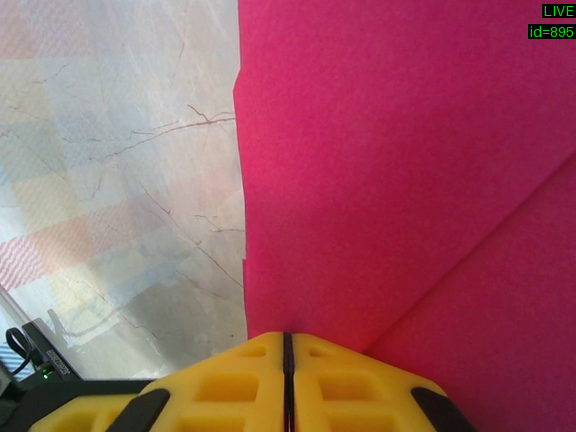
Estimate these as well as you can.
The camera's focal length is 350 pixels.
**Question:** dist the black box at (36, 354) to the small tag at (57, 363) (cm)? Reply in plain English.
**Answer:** Taking depth into account, the black box at (36, 354) and the small tag at (57, 363) are 4.9 cm apart.

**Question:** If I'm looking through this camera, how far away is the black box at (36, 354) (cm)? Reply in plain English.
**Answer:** The camera is separated from the black box at (36, 354) by 38.1 cm.

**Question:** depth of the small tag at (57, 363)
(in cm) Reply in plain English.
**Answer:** The distance between the camera and the small tag at (57, 363) comes out to 35.3 cm.

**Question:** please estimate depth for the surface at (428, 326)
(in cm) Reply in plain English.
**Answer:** The distance from the camera to the surface at (428, 326) is 6.4 cm.

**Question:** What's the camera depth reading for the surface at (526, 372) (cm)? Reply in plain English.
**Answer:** The estimated depth of the surface at (526, 372) from the camera is 5.6 cm.

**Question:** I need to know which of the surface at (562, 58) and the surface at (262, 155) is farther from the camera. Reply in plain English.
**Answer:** Between the surface at (562, 58) and the surface at (262, 155), the greater distance from the camera belongs to the surface at (262, 155).

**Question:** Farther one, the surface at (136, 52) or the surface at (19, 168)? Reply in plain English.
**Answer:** Seen from the camera, of the surface at (136, 52) and the surface at (19, 168) the further one is the surface at (19, 168).

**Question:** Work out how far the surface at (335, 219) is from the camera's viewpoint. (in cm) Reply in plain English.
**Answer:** The surface at (335, 219) lies at roughly 6.8 cm from the camera.

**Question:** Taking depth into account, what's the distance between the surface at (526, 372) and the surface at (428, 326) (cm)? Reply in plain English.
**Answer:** In the real scene, the surface at (526, 372) and the surface at (428, 326) are separated by 1.6 cm, point to point.

